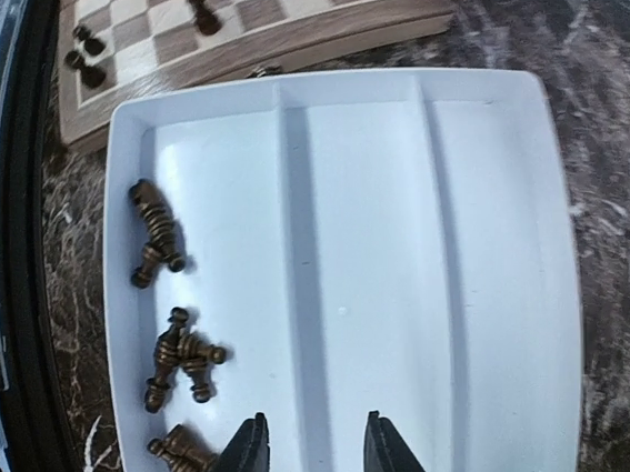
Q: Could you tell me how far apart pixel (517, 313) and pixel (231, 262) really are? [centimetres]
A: 17.7 cm.
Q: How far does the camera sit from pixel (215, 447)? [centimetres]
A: 20.2 cm.
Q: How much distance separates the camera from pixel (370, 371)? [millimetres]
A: 207 mm.
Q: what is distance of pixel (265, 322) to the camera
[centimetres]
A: 21.4 cm.
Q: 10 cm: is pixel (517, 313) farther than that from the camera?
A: Yes.
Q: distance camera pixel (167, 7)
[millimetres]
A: 229 mm.
